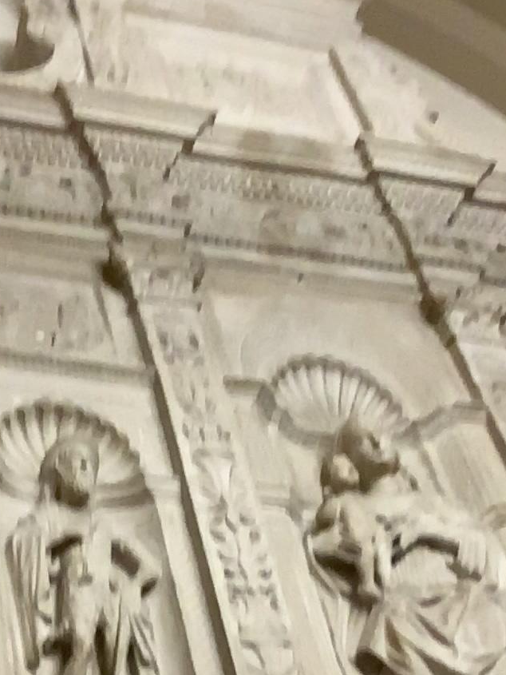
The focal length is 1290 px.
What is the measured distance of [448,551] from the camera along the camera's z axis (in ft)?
8.18

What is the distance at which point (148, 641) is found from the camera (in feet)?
6.98

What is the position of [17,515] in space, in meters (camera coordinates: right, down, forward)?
(-0.41, 0.31, 2.21)

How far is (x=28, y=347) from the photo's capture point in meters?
2.57

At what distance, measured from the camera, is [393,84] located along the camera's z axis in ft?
12.5

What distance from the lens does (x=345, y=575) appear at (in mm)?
2376

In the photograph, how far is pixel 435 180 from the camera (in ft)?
11.6

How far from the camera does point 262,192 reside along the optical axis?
329cm

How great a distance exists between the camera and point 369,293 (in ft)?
10.3

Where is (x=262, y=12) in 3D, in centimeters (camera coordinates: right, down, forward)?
(2, -94, 390)

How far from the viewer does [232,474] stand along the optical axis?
2.42 metres
